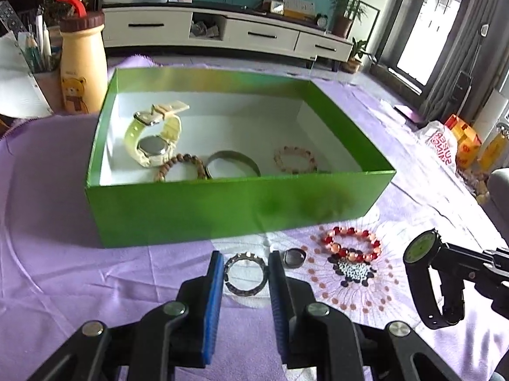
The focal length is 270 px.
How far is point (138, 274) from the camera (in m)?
0.193
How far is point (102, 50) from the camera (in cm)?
29.3
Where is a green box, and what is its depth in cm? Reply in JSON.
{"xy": [190, 210], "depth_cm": 19.4}
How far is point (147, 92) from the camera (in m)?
0.315
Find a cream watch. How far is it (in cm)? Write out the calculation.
Pixel: (151, 150)
Edge pixels: (142, 166), (162, 104)
Apparent size = √((162 − 142)² + (166 − 104)²) = 65 px
Physical size ≈ 6.6 cm
Depth = focal length × physical size / apparent size = 270 × 6.6 / 65 = 27.4 cm
